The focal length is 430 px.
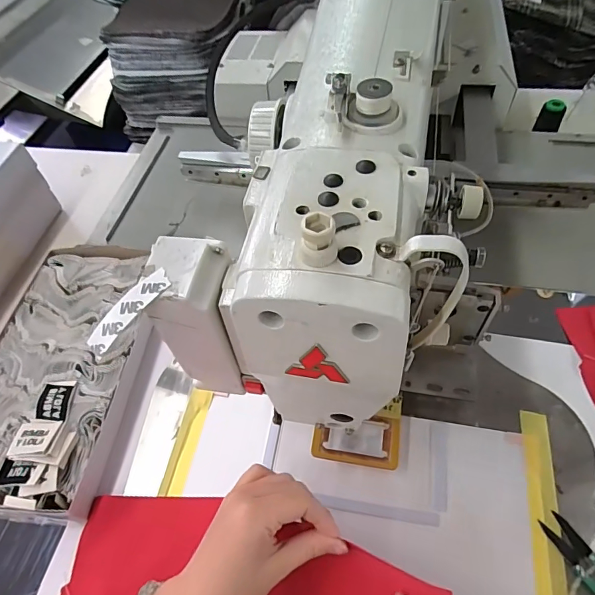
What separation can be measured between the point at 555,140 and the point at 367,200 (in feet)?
1.977

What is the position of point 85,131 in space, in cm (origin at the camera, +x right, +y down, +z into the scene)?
(-82.2, -63.6, 168.5)

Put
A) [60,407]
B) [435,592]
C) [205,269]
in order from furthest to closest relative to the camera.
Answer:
1. [60,407]
2. [435,592]
3. [205,269]

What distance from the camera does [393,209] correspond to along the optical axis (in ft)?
0.811

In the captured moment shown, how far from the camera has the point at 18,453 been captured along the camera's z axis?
1.288 ft

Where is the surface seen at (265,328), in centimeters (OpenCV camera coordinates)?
(-1.8, 1.7, 23.6)

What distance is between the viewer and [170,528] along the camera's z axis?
393 mm

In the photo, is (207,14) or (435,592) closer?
(435,592)

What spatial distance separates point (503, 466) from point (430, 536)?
0.314 ft

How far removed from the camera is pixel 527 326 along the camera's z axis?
489 millimetres

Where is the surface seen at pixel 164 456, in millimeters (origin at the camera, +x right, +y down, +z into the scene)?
(-135, 162, 428)

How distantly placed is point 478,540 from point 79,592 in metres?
0.350

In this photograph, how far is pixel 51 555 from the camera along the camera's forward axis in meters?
0.379

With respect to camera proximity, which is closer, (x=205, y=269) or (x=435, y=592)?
(x=205, y=269)

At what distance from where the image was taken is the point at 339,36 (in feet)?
1.265

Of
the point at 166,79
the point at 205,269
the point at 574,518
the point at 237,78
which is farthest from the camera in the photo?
the point at 166,79

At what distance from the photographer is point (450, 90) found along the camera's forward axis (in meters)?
0.677

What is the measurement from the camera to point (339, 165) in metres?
0.272

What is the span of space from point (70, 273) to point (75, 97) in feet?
3.093

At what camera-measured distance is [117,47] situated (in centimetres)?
87.3

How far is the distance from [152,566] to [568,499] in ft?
1.247

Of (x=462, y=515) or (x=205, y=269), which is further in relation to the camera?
(x=462, y=515)

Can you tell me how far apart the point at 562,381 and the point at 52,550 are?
52.5 cm
